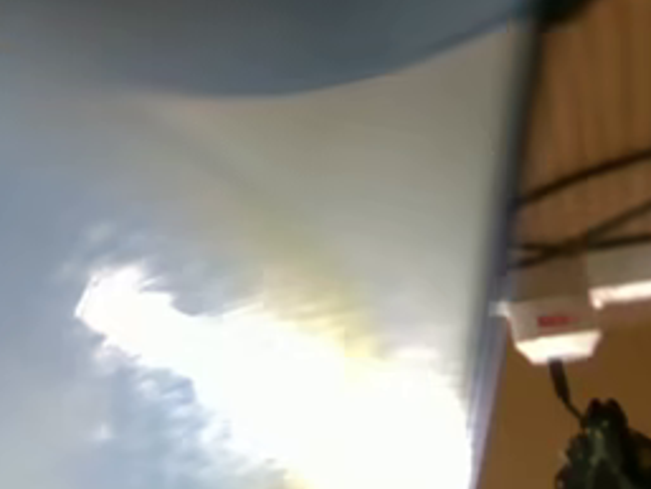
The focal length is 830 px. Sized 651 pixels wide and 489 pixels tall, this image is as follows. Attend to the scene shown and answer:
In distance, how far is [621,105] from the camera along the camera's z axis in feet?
1.03

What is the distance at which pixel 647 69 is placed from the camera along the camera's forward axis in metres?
0.28

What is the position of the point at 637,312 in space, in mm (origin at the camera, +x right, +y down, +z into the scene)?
(291, 62, 855)

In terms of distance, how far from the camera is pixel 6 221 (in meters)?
0.07

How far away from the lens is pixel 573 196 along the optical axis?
420 mm

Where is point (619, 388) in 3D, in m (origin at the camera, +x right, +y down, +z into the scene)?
(0.297, 0.146, 0.930)

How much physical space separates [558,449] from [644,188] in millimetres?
567

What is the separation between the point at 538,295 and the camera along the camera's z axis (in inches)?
21.51

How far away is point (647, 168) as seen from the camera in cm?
38.8

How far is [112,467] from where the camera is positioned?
0.291ft

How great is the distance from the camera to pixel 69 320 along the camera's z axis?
0.255ft

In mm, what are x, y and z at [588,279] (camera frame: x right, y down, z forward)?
(159, 20, 545)

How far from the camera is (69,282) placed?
0.248ft
